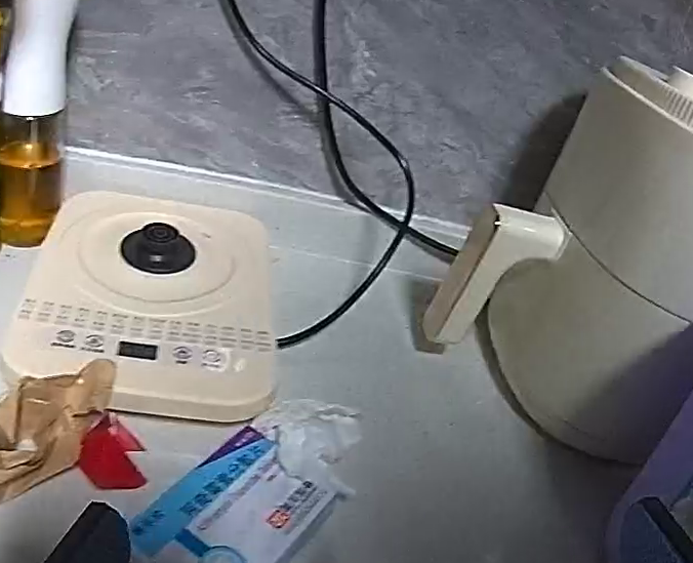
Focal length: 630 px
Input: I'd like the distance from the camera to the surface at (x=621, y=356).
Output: 0.377 meters.
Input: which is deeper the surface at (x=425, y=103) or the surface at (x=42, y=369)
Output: The surface at (x=425, y=103).
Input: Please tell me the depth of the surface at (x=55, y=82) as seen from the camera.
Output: 0.405 meters.
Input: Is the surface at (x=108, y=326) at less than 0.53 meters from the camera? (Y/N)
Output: Y.
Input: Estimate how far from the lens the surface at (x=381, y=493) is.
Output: 0.353 meters.
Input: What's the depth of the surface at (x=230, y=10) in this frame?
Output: 0.450 meters.
